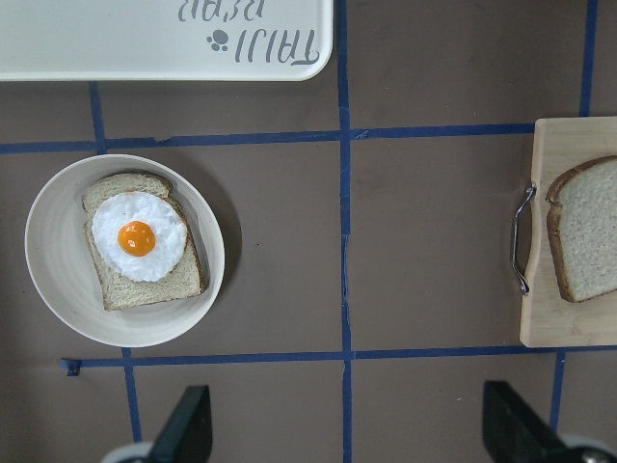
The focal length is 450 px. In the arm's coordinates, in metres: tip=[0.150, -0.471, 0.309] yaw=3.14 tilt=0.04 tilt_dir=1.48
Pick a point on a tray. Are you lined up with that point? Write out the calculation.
Tray: pixel (52, 39)
Going straight down, the gripper lands at: (323, 243)
Gap right in the picture ≈ -0.253 m
Gap up in the picture ≈ 0.207 m
Picture right, in the arm's axes = (cos(yaw), sin(yaw)) = (cos(3.14), sin(3.14)) = (-1.000, 0.002)
Picture up, in the arm's axes = (-sin(yaw), cos(yaw)) = (-0.002, -1.000)
Move = gap right * picture right + gap up * picture up = -0.253 * (-1.000, 0.002) + 0.207 * (-0.002, -1.000) = (0.253, -0.208) m
Target = tip + move = (0.150, -0.471) + (0.253, -0.208) = (0.403, -0.679) m
Length of the move = sqrt(0.253^2 + (-0.208)^2) = 0.328 m
Lined up (within 0.02 m)? 0.328 >= 0.02, so no
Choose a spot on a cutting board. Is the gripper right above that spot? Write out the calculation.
Cutting board: pixel (553, 322)
Going straight down, the gripper lands at: (323, 243)
Gap right in the picture ≈ 0.241 m
Gap up in the picture ≈ -0.090 m
Picture right, in the arm's axes = (cos(yaw), sin(yaw)) = (cos(3.14), sin(3.14)) = (-1.000, 0.002)
Picture up, in the arm's axes = (-sin(yaw), cos(yaw)) = (-0.002, -1.000)
Move = gap right * picture right + gap up * picture up = 0.241 * (-1.000, 0.002) + (-0.090) * (-0.002, -1.000) = (-0.241, 0.090) m
Target = tip + move = (0.150, -0.471) + (-0.241, 0.090) = (-0.091, -0.381) m
Length of the move = sqrt((-0.241)^2 + 0.090^2) = 0.257 m
Lined up (within 0.02 m)? 0.257 >= 0.02, so no
